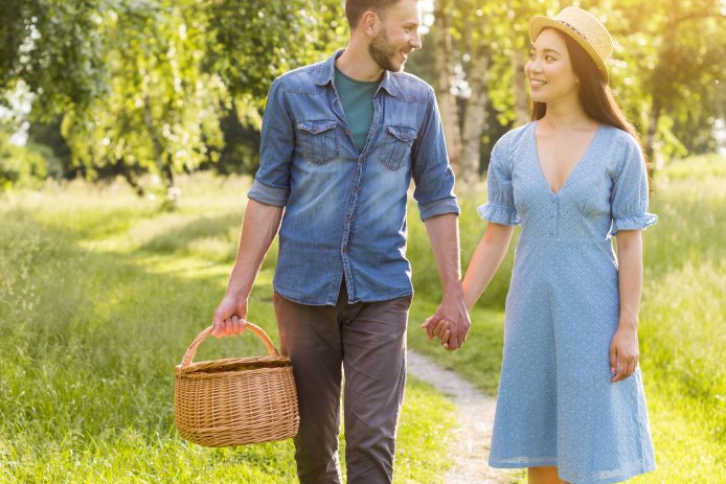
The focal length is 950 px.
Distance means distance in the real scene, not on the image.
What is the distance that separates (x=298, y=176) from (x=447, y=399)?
423cm

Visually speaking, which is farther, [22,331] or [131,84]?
[131,84]

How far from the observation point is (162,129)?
23.1 metres

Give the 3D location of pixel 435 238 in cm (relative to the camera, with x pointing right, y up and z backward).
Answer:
(30, 1, -397)

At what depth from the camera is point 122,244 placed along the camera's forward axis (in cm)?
1954

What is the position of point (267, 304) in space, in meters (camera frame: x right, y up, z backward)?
(-1.22, -0.80, -12.06)

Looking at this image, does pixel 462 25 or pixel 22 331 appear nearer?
pixel 22 331

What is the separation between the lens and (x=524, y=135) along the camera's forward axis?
4.18 metres

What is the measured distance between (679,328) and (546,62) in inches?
189

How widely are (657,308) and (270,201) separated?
19.6 ft

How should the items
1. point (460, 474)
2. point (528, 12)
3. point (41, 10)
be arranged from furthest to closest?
point (528, 12) > point (41, 10) > point (460, 474)

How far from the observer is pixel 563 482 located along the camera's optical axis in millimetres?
4086

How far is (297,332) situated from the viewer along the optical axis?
386 cm

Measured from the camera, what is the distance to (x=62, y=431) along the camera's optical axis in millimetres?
5325

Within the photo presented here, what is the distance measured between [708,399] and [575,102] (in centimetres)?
350

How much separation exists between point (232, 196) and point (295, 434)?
24914 millimetres

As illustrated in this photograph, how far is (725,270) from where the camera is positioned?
9.44 m

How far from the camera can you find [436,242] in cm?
398

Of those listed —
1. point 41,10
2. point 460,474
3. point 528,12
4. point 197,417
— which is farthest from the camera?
point 528,12

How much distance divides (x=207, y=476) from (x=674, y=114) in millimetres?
22035

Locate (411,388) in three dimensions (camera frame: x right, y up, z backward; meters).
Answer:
(0.39, -1.20, -7.85)

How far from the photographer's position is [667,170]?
1147 inches

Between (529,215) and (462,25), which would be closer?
(529,215)
